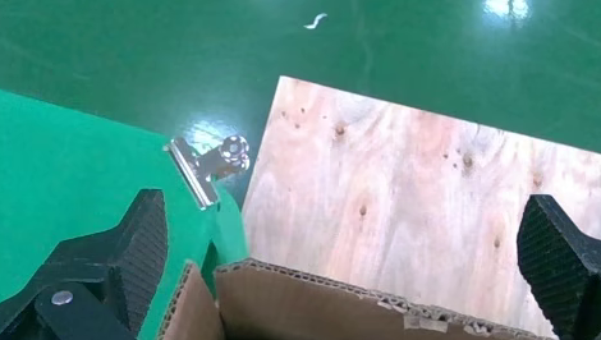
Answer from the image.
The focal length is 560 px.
Quick one: depth of the point at (380, 179)?

0.532 m

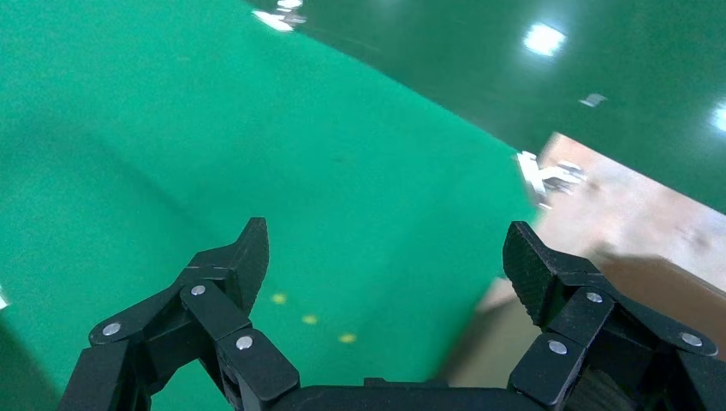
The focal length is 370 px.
Quick one: depth of the point at (178, 111)?

0.595 m

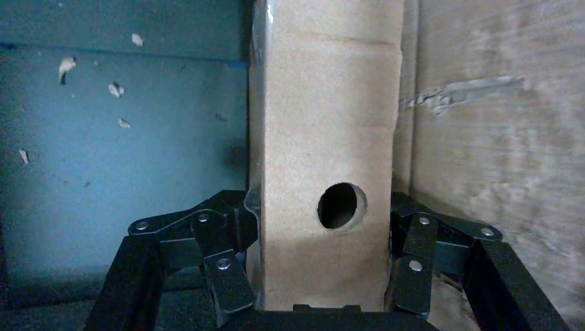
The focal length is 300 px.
Quick one: depth of the point at (76, 310)?

0.215 m

